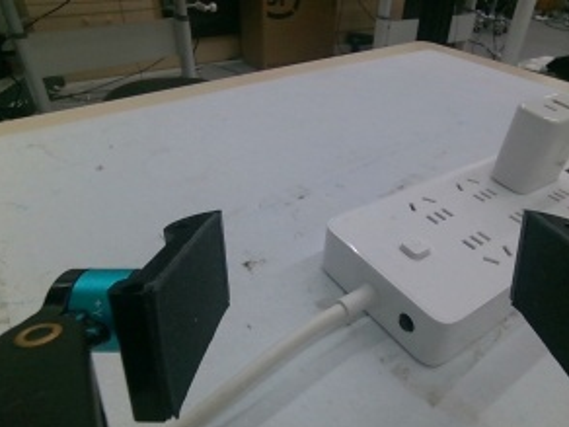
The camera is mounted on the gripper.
In screen terms, is the white power strip at pixel (423, 244) up or down from the plug at pixel (552, 117)? -> down
Would a person carrying the plug at pixel (552, 117) over to the white power strip at pixel (423, 244) have to move it toward the right or the left side of the photo? -> left
